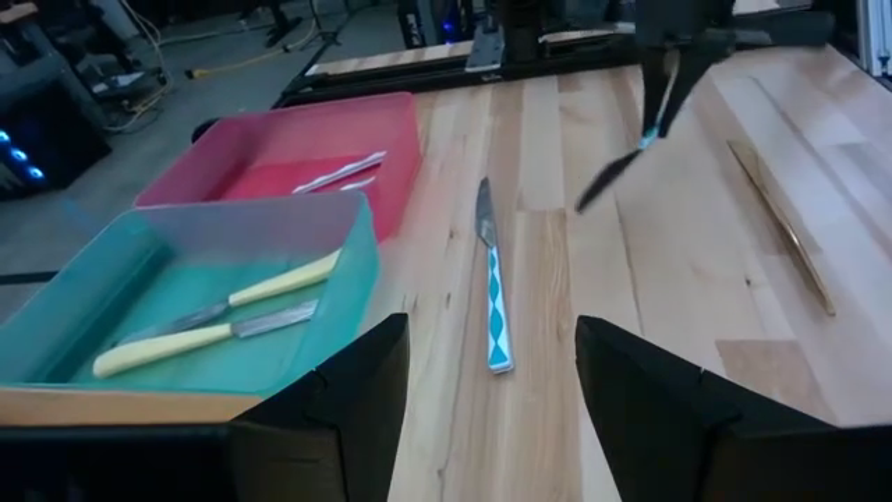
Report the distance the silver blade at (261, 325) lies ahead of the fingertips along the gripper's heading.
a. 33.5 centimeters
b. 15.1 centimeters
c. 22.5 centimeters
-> c
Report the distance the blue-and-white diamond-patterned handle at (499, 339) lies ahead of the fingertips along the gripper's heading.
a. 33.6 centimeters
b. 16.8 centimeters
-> b
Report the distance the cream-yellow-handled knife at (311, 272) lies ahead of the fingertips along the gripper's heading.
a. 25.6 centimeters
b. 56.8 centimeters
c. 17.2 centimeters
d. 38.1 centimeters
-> a
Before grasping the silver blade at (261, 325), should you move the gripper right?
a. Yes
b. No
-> b
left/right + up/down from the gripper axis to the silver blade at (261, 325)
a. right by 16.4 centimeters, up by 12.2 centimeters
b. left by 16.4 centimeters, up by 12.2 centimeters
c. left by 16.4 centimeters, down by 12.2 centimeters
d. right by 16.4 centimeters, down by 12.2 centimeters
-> c
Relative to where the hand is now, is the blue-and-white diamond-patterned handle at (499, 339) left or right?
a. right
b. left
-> a
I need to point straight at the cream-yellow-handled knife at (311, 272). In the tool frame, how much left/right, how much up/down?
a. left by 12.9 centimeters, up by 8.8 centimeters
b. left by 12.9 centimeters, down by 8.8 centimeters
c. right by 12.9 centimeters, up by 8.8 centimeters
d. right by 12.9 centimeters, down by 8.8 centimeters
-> b
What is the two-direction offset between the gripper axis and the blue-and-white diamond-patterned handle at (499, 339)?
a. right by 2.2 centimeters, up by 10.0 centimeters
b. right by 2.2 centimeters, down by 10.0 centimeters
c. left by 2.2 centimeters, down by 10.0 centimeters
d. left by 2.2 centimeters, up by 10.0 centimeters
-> b
